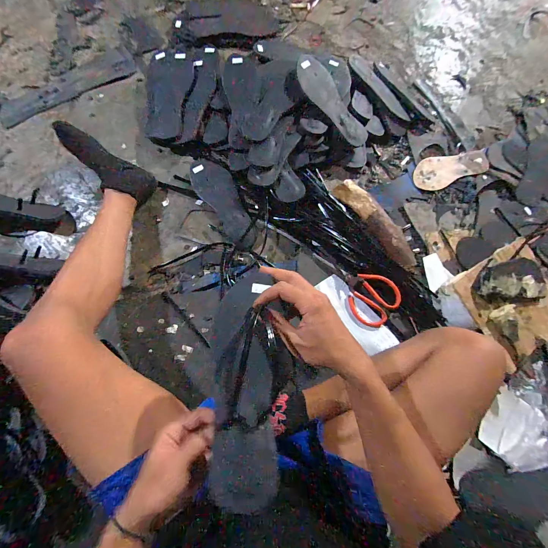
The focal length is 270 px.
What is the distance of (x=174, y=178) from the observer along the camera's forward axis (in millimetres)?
662

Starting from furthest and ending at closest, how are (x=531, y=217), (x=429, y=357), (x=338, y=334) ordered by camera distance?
(x=531, y=217)
(x=429, y=357)
(x=338, y=334)

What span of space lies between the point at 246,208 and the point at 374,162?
0.371m

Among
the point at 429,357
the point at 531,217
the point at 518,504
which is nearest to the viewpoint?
the point at 429,357

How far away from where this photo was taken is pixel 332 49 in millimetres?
712

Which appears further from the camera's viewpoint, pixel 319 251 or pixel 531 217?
pixel 531 217

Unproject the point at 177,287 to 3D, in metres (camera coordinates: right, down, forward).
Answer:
(-0.215, 0.031, 0.610)

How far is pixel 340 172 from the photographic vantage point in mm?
683

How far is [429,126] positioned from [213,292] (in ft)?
2.428

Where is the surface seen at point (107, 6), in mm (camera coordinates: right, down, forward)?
(-448, -719, 736)

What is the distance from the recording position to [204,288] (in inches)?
24.17

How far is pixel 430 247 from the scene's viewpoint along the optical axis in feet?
2.204

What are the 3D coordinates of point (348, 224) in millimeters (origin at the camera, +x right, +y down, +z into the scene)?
(176, -115, 643)

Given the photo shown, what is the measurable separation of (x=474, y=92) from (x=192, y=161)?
33.22 inches

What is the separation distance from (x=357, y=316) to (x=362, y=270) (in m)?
0.104

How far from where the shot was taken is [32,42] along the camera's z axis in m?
0.716

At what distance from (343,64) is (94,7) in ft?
2.240

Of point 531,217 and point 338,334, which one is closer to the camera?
point 338,334

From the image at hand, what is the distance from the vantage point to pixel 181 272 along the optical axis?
620 millimetres

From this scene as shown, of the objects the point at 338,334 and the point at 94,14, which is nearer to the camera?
the point at 338,334

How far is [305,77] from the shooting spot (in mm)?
646

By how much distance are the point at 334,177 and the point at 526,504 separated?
0.785 metres

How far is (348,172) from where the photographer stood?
0.697 metres
